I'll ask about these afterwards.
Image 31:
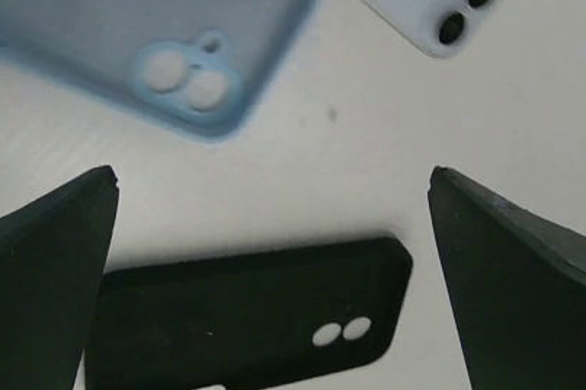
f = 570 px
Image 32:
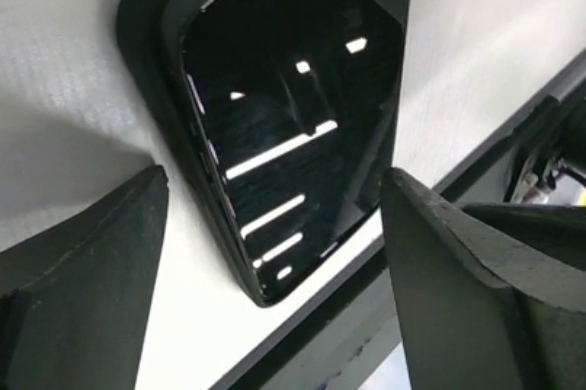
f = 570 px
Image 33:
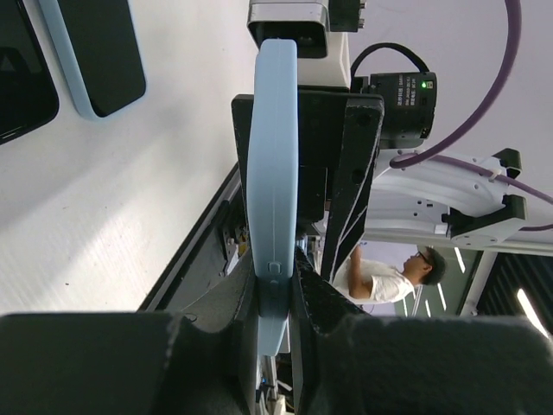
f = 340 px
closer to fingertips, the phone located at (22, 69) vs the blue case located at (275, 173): the blue case
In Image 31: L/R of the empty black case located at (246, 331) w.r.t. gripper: left
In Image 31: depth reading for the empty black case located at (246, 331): 26.3 centimeters
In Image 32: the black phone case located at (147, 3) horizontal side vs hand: left
